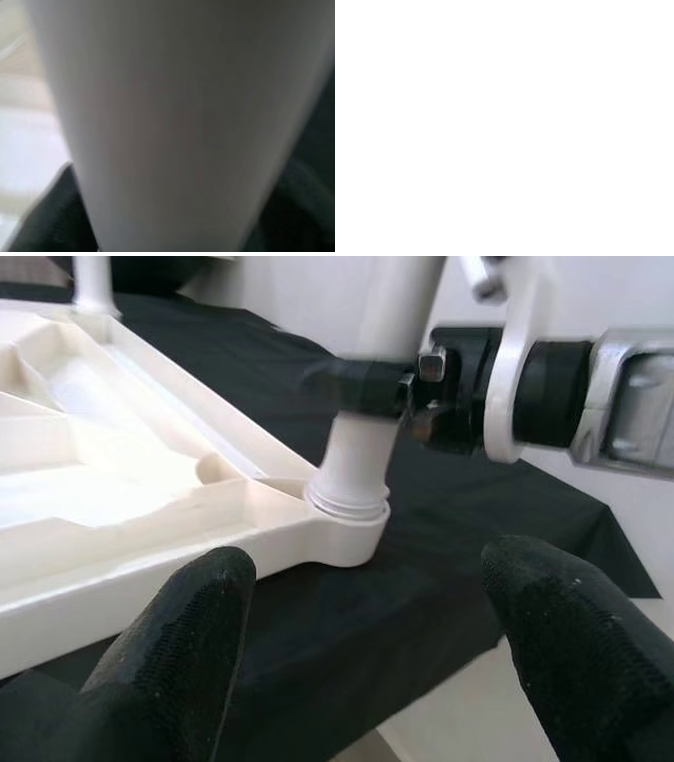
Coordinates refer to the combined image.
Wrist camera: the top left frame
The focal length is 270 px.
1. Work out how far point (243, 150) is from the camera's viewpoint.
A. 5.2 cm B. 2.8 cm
A
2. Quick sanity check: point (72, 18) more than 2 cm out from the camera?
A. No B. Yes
B
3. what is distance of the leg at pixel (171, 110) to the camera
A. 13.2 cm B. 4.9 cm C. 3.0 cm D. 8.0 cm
B
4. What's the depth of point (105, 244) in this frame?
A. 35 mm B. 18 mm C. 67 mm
C
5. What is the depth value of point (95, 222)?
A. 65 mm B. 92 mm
A
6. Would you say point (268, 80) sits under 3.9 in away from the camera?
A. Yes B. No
A
